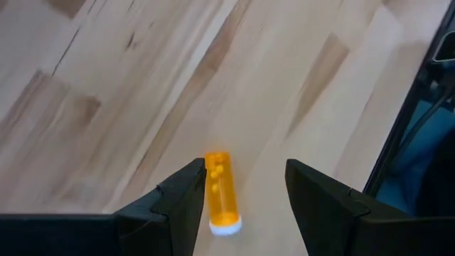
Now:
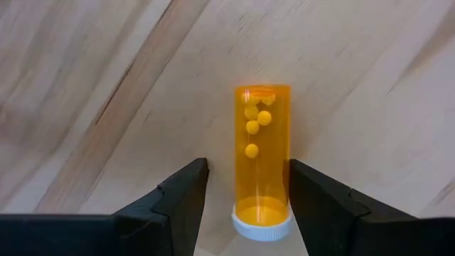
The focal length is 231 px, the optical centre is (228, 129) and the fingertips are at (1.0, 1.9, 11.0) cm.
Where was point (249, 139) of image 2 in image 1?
[213, 181]
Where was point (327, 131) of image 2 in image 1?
[251, 176]
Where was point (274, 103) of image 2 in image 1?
[223, 161]
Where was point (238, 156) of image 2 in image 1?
[208, 192]
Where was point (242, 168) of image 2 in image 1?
[210, 201]
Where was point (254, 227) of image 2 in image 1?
[220, 226]
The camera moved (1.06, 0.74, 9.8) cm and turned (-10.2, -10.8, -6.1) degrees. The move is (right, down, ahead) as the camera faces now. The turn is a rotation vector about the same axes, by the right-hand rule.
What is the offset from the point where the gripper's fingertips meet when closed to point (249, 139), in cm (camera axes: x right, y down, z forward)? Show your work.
Match in image 1: (213, 181)
Lens distortion: small
With the camera's turn undone = (213, 181) rotated by (10.2, 10.8, 6.1) degrees = (253, 140)
Shift in x = 253 - 249 = 4 px, too small to triangulate
Depth by eye ≈ 9.6 cm
Right of the camera = (x - centre x) * depth / focal length = (249 - 228) * 9.6 / 231 = 0.9 cm
Down from the camera = (y - centre y) * depth / focal length = (139 - 129) * 9.6 / 231 = 0.4 cm
From the fingertips = (right, down, depth) - fingertips = (0.9, 0.4, 9.6) - (1.0, 1.9, 11.0) = (-0.1, -1.5, -1.4) cm
Between the fingers? no
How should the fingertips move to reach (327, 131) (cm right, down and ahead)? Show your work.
Match in image 1: (251, 176)
Lens distortion: small
With the camera's turn undone = (251, 176) rotated by (10.2, 10.8, 6.1) degrees = (292, 140)
Shift in x = 292 - 327 = -35 px
Pixels from centre = 292 - 228 = 64 px
Depth = (focal length * move right - pixels from centre * move ahead) / shift = (231 * 1.06 - 64 * 9.8) / (-35) = (244.86 - 627.2) / (-35) = -382.34 / (-35) = 10.9 cm
Right of the camera = (x - centre x) * depth / focal length = (327 - 228) * 10.9 / 231 = 4.7 cm
Down from the camera = (y - centre y) * depth / focal length = (131 - 129) * 10.9 / 231 = 0.1 cm
From the fingertips = (right, down, depth) - fingertips = (4.7, 0.1, 10.9) - (1.0, 1.9, 11.0) = (3.7, -1.8, -0.1) cm
Between the fingers? maybe
